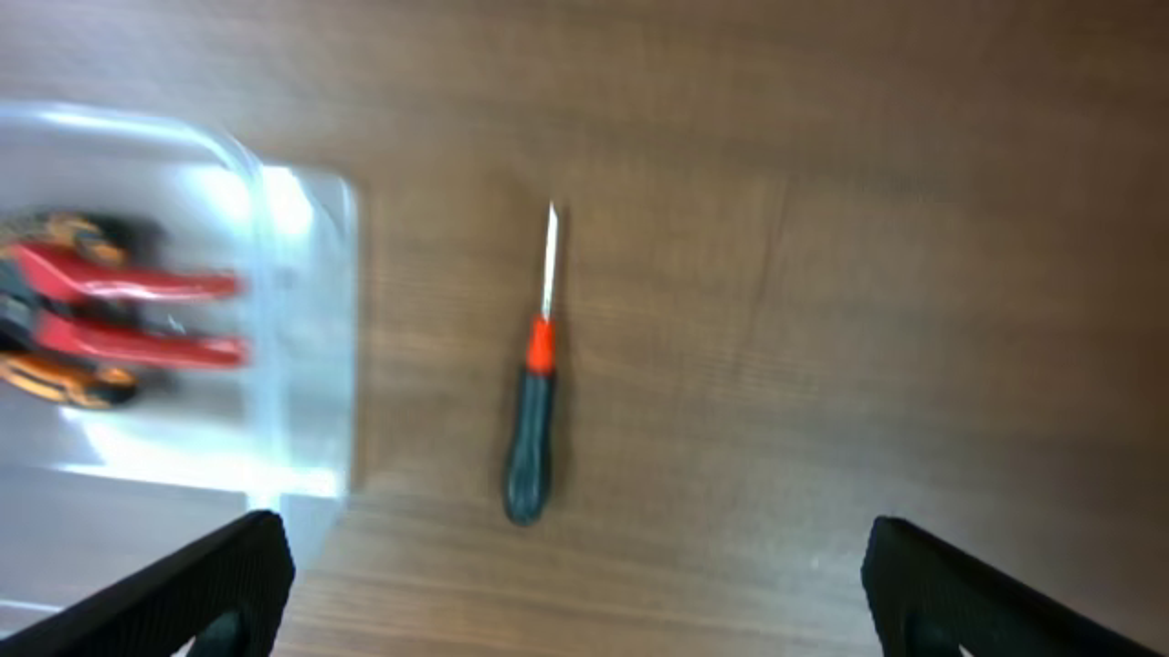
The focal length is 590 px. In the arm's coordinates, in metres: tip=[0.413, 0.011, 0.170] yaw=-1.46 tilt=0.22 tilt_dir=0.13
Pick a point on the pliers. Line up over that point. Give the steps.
Pliers: pixel (70, 283)
Where the gripper would land: (583, 321)
Error right in the picture ≈ -0.216 m
Error up in the picture ≈ 0.019 m
Picture right, in the arm's axes = (cos(yaw), sin(yaw)) = (cos(-1.46), sin(-1.46)) = (0.111, -0.994)
Picture up, in the arm's axes = (-sin(yaw), cos(yaw)) = (0.994, 0.111)
Move = error right · picture right + error up · picture up = -0.216 · (0.111, -0.994) + 0.019 · (0.994, 0.111) = (-0.005, 0.217) m
Goal = tip + move = (0.413, 0.011) + (-0.005, 0.217) = (0.408, 0.228) m
Distance to move = √((-0.005)² + 0.217²) = 0.217 m
Lined up already (within 0.02 m)? 0.217 ≥ 0.02, so no
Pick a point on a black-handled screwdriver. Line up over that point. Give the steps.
Black-handled screwdriver: pixel (530, 455)
Where the gripper would land: (583, 321)
Error right in the picture ≈ -0.024 m
Error up in the picture ≈ -0.059 m
Picture right, in the arm's axes = (cos(yaw), sin(yaw)) = (cos(-1.46), sin(-1.46)) = (0.111, -0.994)
Picture up, in the arm's axes = (-sin(yaw), cos(yaw)) = (0.994, 0.111)
Move = error right · picture right + error up · picture up = -0.024 · (0.111, -0.994) + (-0.059) · (0.994, 0.111) = (-0.061, 0.017) m
Goal = tip + move = (0.413, 0.011) + (-0.061, 0.017) = (0.352, 0.028) m
Distance to move = √((-0.061)² + 0.017²) = 0.063 m
Lined up already (within 0.02 m)? 0.063 ≥ 0.02, so no
